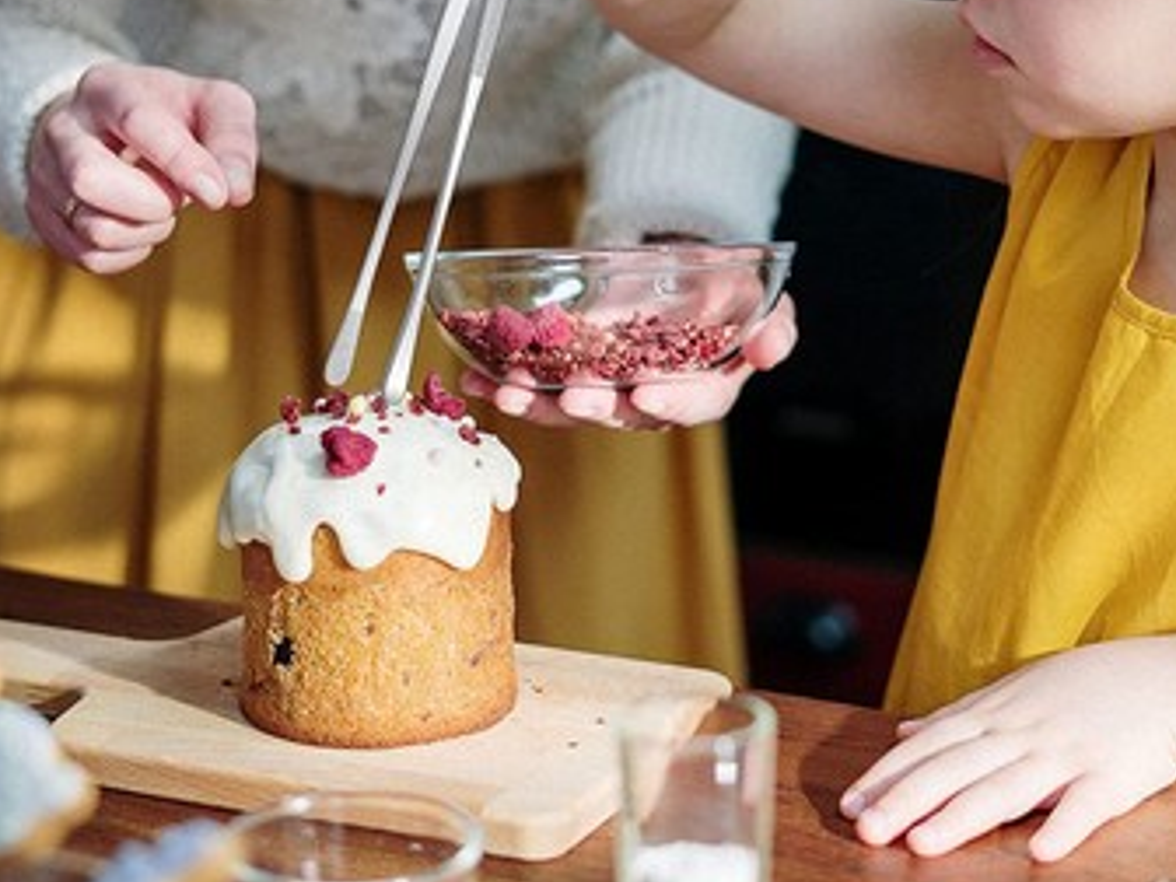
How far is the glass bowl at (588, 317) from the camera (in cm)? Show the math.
Endpoints: (427, 310), (784, 295)
True span ~ 14.6 cm
Span in the image = sqrt((784 - 427)**2 + (310 - 295)**2) = 357 px
Focal length ~ 2850 px
Depth = focal length * true span / span in the image = 2850 * 14.6 / 357 = 116.6 cm
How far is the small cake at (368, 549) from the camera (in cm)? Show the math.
Endpoints: (368, 394), (368, 749)
True span ~ 12.7 cm
Span in the image = 749 - 394 = 355 px
Depth = focal length * true span / span in the image = 2850 * 12.7 / 355 = 102.0 cm
